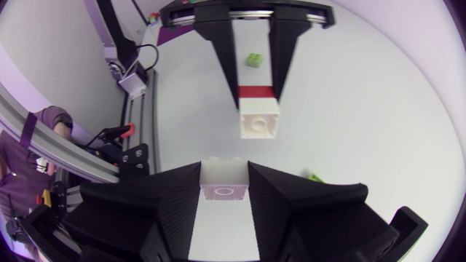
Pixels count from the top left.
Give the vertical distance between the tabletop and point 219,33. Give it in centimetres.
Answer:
It's 21.1 centimetres up.
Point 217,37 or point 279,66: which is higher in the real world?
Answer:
Point 217,37 is higher.
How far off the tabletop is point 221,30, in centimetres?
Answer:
Its height is 21.3 centimetres.
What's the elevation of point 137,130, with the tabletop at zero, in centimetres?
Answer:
Its height is 3.9 centimetres.
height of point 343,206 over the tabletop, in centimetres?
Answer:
It's 21.8 centimetres up.
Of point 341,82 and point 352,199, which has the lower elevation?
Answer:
Point 341,82 is lower.
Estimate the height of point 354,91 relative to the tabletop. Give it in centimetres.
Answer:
It's 0.0 centimetres up.
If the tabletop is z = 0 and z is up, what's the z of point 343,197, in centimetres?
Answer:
Its height is 22.0 centimetres.
